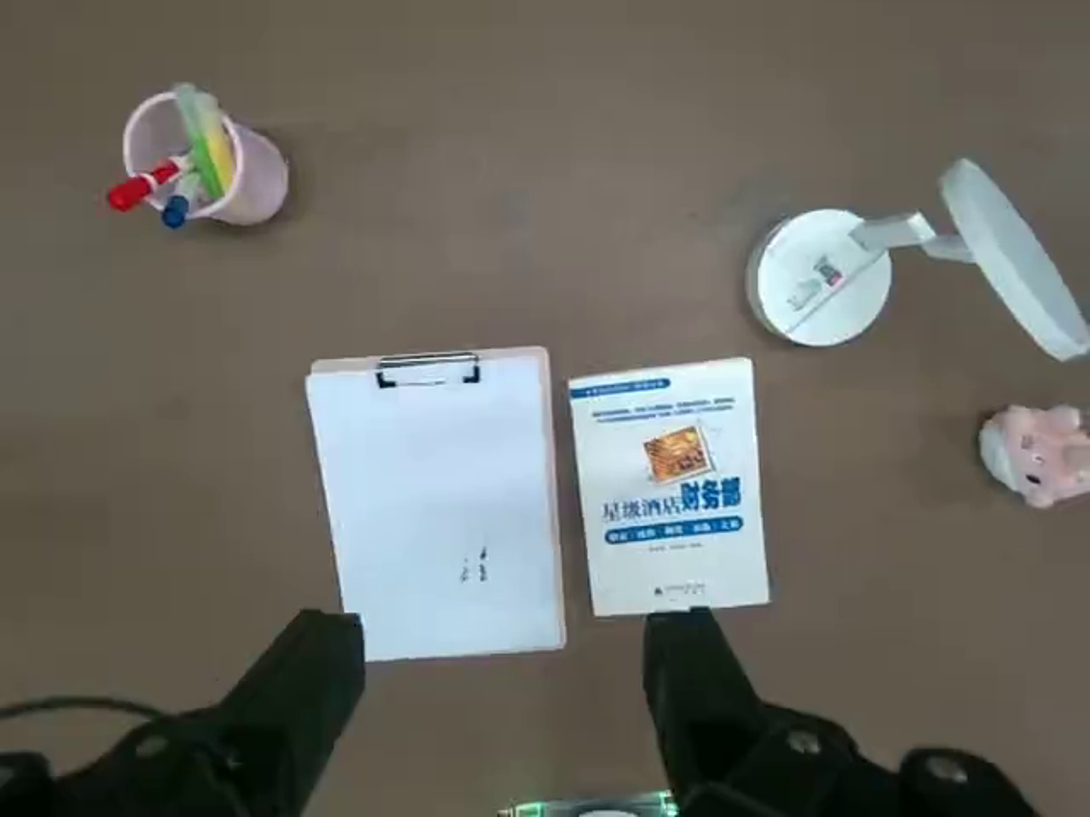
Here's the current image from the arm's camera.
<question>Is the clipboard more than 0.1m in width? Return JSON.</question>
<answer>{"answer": true}</answer>
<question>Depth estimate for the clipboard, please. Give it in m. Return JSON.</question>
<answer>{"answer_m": 0.629}</answer>
